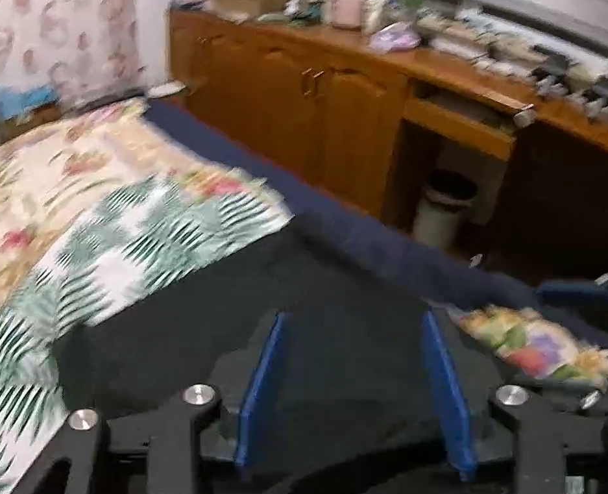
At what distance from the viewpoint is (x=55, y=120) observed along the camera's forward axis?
1454 mm

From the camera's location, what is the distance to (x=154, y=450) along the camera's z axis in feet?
0.228

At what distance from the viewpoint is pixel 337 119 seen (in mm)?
1428

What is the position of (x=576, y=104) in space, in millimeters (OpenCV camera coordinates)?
(889, -469, 1051)

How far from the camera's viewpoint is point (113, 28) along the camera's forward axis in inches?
64.35

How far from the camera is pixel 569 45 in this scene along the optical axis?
3.733ft

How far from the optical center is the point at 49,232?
30.91 inches

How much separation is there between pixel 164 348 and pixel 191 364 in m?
0.025

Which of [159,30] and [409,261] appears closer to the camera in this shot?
[409,261]

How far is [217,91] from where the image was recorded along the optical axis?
1.820 metres

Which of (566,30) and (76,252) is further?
(566,30)

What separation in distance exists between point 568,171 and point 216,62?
160.5cm

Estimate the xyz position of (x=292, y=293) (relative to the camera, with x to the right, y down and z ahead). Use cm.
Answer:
(-1.0, 3.9, 34.0)

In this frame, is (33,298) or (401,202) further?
(401,202)

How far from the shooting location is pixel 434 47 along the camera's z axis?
1.404 metres

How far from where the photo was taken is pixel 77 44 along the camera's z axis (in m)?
1.555

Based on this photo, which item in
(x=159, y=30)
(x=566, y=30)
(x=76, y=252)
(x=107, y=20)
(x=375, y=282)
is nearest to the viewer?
(x=375, y=282)

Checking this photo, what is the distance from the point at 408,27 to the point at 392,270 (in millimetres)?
1043

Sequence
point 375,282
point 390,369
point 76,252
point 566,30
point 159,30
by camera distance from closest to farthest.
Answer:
point 390,369 < point 375,282 < point 76,252 < point 566,30 < point 159,30

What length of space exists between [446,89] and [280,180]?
67.8 cm

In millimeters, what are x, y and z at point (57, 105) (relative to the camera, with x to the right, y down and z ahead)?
(-1132, -604, 1490)

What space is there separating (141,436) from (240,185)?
2.984 ft

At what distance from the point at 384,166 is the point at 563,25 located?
35.57 inches
